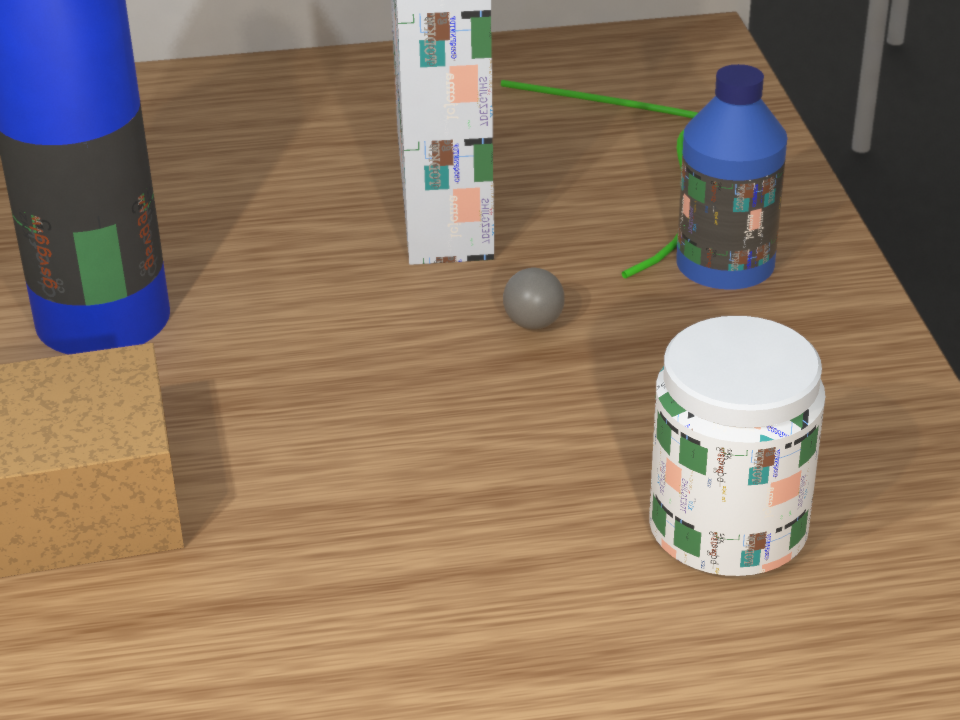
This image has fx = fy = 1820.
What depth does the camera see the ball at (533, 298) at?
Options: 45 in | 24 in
45 in
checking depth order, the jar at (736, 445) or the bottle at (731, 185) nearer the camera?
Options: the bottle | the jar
the jar
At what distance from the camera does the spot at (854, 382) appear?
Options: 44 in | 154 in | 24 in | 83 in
44 in
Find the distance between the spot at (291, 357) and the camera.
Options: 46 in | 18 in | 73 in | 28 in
46 in
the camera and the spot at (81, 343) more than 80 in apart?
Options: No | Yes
No
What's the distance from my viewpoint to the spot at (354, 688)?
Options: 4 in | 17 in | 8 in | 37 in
37 in
